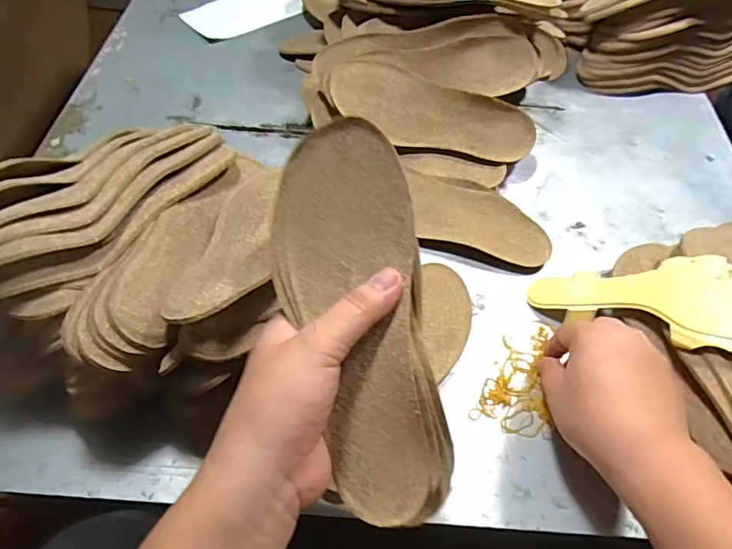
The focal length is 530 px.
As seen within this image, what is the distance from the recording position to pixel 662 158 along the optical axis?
27.11 inches

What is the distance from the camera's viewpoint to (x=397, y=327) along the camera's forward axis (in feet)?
1.03

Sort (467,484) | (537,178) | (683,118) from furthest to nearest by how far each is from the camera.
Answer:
(683,118)
(537,178)
(467,484)

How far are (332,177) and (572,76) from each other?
596 mm

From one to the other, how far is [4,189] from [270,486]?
0.30 meters

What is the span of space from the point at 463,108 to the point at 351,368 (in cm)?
40.0

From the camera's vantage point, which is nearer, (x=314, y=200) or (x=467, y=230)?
(x=314, y=200)

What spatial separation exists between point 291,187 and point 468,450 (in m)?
0.27

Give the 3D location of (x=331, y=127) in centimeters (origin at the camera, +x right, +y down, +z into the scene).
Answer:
(-2.2, -9.6, 34.4)

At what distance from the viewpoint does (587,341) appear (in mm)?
400

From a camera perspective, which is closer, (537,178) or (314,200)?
(314,200)

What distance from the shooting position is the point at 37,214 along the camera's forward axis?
15.82 inches

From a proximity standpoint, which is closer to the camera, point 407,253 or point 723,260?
point 407,253

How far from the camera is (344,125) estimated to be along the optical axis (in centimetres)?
34.1

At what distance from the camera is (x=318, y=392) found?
11.41 inches

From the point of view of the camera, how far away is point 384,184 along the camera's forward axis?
1.105 feet

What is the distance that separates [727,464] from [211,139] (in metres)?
0.51

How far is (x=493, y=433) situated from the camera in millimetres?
462

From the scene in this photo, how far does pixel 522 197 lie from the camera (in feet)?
2.09

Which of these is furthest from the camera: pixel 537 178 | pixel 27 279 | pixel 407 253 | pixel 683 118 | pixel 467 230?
pixel 683 118

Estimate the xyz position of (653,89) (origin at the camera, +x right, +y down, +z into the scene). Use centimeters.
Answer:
(42.7, -27.4, 77.2)

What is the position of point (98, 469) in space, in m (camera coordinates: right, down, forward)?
(-0.214, 0.157, 0.427)

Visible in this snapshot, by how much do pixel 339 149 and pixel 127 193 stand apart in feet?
0.68
